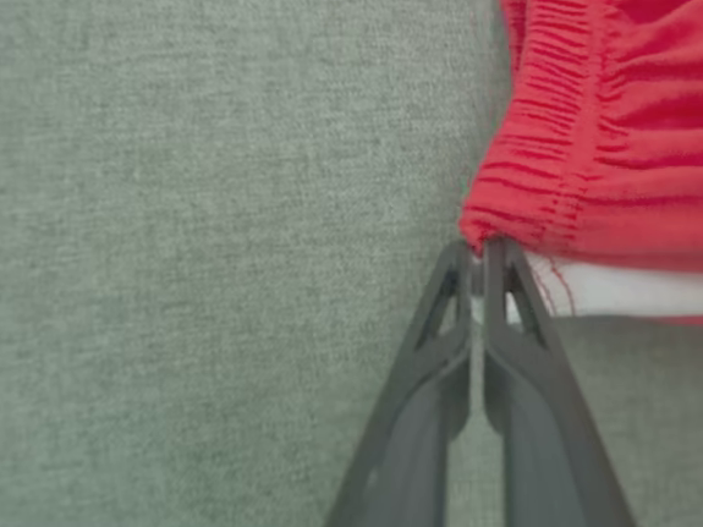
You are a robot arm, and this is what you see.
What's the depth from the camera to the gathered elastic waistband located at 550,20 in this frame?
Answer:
~14.3 cm
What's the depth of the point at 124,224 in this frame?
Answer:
~13.7 cm
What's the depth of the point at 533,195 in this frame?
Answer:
~12.3 cm
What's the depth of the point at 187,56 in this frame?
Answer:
~14.8 cm
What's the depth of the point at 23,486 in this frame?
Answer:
~12.2 cm
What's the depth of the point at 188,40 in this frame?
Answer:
~15.0 cm
